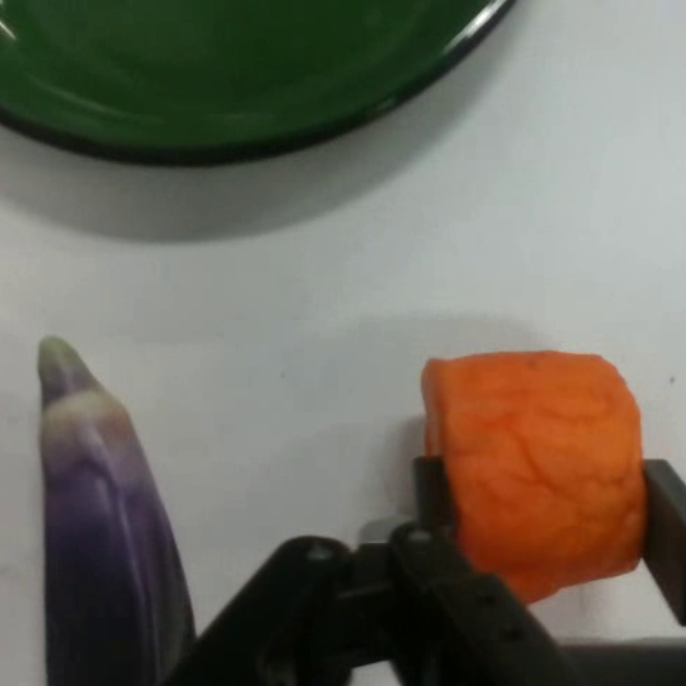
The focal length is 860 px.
Image question: is the dark green plate at x=237, y=136 up or down from the orange chunk?
Answer:
up
Where is the dark green plate at x=237, y=136 relative to the orange chunk in the image, left or right?
Answer:
left
Is the width of the orange chunk shorter than 2cm? (Y/N)
Answer:
N
